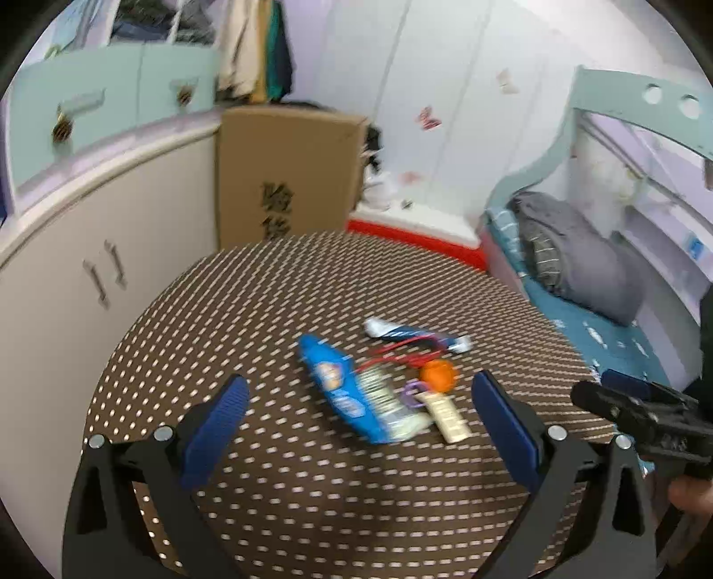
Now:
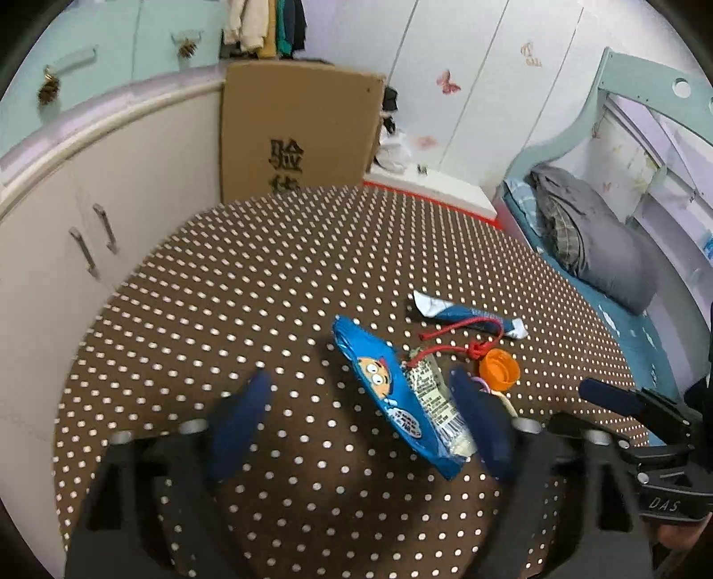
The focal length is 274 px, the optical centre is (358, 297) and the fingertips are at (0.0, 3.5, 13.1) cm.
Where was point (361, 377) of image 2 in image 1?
[318, 373]
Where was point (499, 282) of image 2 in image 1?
[454, 306]
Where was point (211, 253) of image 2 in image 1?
[205, 293]
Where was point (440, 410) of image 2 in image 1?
[383, 405]
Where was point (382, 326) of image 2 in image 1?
[343, 342]
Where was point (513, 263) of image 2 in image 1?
[470, 289]
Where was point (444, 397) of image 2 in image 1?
[388, 396]
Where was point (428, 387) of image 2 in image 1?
[374, 387]
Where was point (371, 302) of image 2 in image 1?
[336, 324]
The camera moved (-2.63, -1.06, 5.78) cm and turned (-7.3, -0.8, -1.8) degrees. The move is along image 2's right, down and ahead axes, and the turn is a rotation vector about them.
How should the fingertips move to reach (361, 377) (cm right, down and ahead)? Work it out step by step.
Match in image 1: (318, 373)
Lens distortion: small
Corrected for the turn = (318, 373) rotated by (7.3, 0.8, 1.8) degrees = (321, 335)
Shift in y = 335 - 377 = -42 px
Pixels from centre = 335 - 297 = 38 px
Depth = (focal length * move down - pixels from centre * move ahead) / shift = (274 * (-1.06) - 38 * 5.78) / (-42) = (-290.44 - 219.64) / (-42) = -510.08 / (-42) = 12.1 cm
Right of the camera ~ 0.1 cm
Down from the camera ~ 3.7 cm
Offset = (right, down, depth) - fingertips = (0.1, 3.7, 12.1) - (0.0, 3.5, 13.1) = (0.1, 0.2, -1.0) cm
Would the fingertips close on that exact spot? yes
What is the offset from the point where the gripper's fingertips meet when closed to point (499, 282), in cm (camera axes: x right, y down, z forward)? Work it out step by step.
Match in image 1: (454, 306)
Lens distortion: too large to triangulate
Estimated depth ~ 25.3 cm
Right of the camera ~ 14.4 cm
Down from the camera ~ -1.5 cm
Offset = (right, down, depth) - fingertips = (14.4, -1.5, 25.3) - (0.0, 3.5, 13.1) = (14.4, -5.0, 12.2) cm
Would the fingertips close on that exact spot? no
